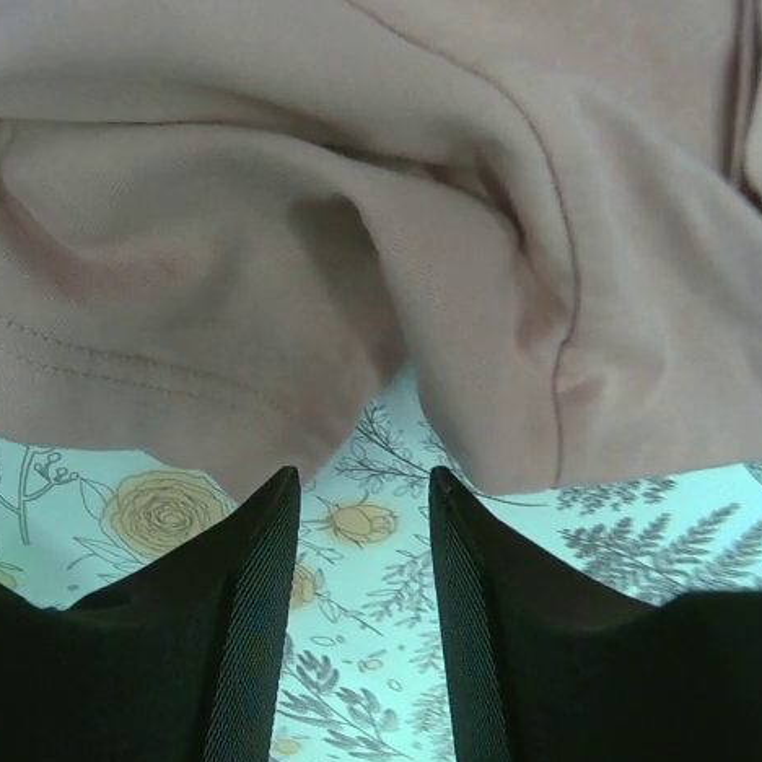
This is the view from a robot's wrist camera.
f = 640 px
am i left of the cloth at (x=166, y=228)
Return JSON. Answer: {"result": false}
If the hand keeps moving straight where it points, how far until the fingertips are level with the cloth at (x=166, y=228)? (Unit: centimetres) Return JSON. Answer: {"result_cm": 2.5}
